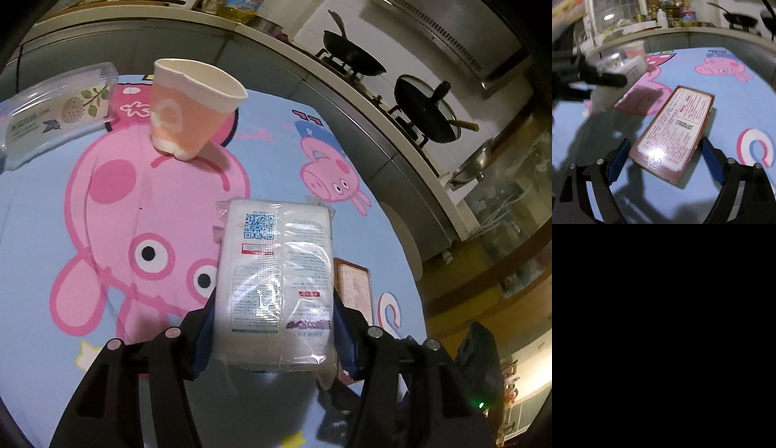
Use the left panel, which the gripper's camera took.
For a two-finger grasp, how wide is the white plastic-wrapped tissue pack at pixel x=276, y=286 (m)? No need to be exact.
0.06 meters
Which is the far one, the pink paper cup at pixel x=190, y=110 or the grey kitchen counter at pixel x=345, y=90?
the grey kitchen counter
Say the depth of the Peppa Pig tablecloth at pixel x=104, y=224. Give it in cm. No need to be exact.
12 centimeters
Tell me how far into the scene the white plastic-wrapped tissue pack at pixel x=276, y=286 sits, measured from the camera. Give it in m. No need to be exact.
0.11 meters
